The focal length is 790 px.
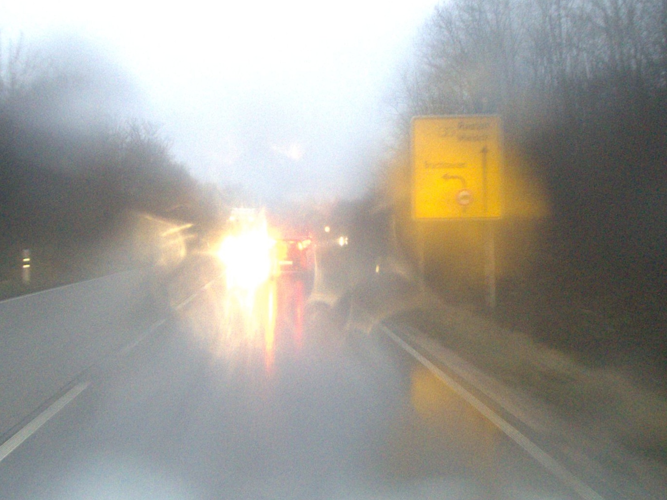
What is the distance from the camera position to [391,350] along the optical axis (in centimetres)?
1995

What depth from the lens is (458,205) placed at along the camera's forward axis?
19.9 metres

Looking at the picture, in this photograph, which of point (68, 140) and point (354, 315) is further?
point (68, 140)

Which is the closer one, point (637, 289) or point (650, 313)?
point (650, 313)

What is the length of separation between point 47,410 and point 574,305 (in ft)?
43.4

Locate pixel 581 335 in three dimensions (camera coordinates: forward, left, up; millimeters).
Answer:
(17179, -5283, -1734)

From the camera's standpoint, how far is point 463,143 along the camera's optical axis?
19.9 metres

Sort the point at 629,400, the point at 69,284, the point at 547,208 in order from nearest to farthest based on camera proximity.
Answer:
the point at 629,400 < the point at 547,208 < the point at 69,284

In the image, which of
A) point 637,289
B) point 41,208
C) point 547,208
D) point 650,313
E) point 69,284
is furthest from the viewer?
point 41,208

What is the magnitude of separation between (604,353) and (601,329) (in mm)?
1049

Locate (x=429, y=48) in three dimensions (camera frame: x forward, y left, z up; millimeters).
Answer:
(19551, -2367, 4757)

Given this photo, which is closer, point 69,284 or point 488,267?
point 488,267

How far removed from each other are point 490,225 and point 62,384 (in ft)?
46.3

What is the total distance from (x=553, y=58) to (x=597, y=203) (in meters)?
3.99

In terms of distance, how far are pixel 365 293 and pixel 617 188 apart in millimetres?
6435

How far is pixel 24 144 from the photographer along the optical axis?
114ft

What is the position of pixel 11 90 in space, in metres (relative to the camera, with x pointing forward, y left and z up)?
(29.29, 12.28, 5.81)

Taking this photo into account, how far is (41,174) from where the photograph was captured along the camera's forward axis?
35.6 m

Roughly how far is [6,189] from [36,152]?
3.48 metres

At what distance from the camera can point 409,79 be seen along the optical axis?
19.7m

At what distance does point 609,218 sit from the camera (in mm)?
17462

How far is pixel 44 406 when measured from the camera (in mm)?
6843

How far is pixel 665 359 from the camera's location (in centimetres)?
1451
